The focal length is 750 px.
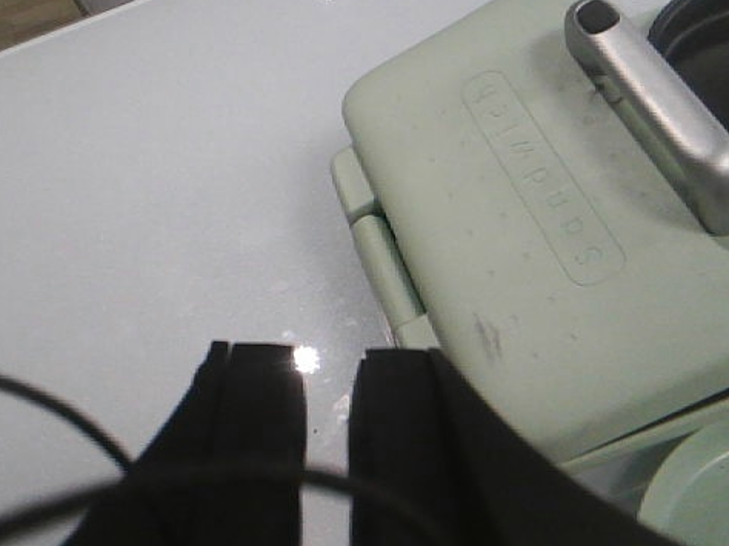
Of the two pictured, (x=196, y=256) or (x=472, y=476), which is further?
(x=196, y=256)

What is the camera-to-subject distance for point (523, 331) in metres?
0.362

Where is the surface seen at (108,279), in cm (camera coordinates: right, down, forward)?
(-18.9, 0.4, 55.4)

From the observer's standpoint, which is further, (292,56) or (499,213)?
(292,56)

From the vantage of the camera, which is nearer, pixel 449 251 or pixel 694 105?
pixel 694 105

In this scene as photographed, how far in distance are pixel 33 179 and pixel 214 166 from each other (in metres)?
0.159

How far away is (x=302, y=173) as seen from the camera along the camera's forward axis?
0.573m

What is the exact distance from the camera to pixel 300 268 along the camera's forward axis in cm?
53.0

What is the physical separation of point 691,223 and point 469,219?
0.343 ft

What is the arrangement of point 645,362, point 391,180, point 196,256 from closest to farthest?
point 645,362
point 391,180
point 196,256

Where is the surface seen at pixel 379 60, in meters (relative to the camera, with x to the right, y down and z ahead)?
(0.012, -0.177, 0.619)

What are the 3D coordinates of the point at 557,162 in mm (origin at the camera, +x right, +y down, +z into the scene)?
(100, -57, 391)

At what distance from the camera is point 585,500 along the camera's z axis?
0.256 ft

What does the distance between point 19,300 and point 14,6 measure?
73.78 inches

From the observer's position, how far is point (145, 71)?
26.14 inches

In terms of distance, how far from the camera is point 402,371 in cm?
11.1

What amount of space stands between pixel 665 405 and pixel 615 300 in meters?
0.049

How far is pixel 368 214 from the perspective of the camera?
0.446 m

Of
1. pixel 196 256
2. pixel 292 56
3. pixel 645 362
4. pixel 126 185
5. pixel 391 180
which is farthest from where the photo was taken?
pixel 292 56

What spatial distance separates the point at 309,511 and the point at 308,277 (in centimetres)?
15.5

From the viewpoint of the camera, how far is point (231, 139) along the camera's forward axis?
1.985 ft

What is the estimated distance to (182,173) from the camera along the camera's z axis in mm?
595

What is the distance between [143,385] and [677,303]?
0.333 meters
